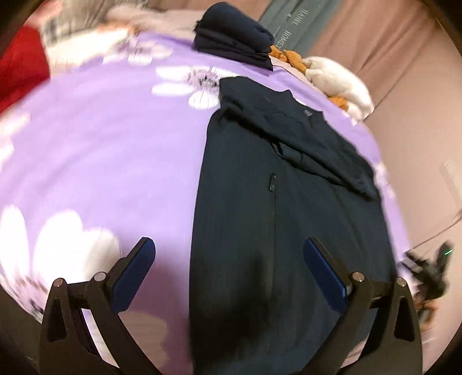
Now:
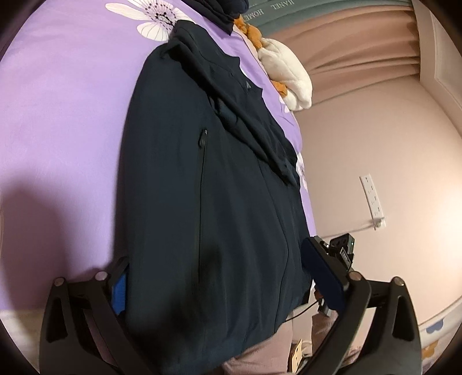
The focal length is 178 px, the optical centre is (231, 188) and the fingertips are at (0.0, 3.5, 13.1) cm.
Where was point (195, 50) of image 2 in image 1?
[244, 105]
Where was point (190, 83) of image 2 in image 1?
[250, 138]
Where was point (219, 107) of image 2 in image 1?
[282, 150]
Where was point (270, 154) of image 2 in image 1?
[343, 177]
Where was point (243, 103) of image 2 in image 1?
[304, 137]
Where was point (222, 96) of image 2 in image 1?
[281, 140]
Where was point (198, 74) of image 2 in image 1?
[254, 127]
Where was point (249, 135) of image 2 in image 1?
[317, 166]
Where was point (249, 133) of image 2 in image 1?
[317, 164]
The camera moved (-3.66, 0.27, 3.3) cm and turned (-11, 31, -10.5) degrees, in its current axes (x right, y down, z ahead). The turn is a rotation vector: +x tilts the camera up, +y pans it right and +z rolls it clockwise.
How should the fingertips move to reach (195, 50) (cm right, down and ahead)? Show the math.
In image 1: (244, 105)
Lens distortion: too large to triangulate
Depth by eye ≈ 20.8 cm
Right of the camera ≈ -5.6 cm
Down from the camera ≈ -21.4 cm
From the fingertips = (right, down, depth) - fingertips = (-5.6, -21.4, 20.8) - (0.0, 3.5, 13.1) = (-5.6, -24.9, 7.7) cm
Between the fingers? no
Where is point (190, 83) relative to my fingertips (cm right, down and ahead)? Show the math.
In image 1: (250, 138)
Lens distortion: too large to triangulate
Depth by eye ≈ 20.7 cm
Right of the camera ≈ -5.6 cm
Down from the camera ≈ -14.4 cm
From the fingertips = (right, down, depth) - fingertips = (-5.6, -14.4, 20.7) - (0.0, 3.5, 13.1) = (-5.6, -17.9, 7.6) cm
Between the fingers? no
